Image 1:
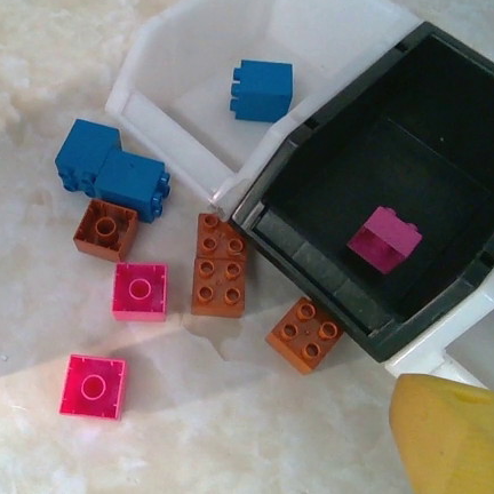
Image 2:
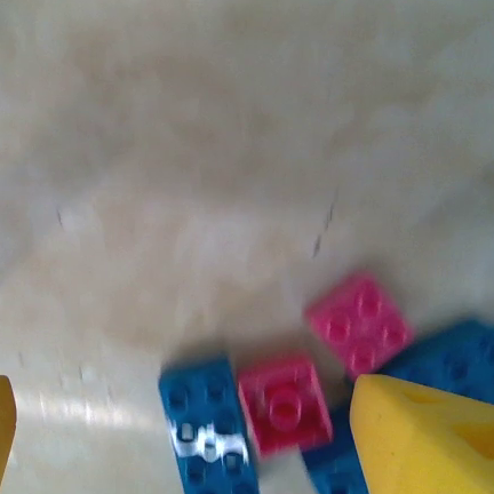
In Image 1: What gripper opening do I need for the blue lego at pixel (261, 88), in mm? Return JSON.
{"value_mm": 43}
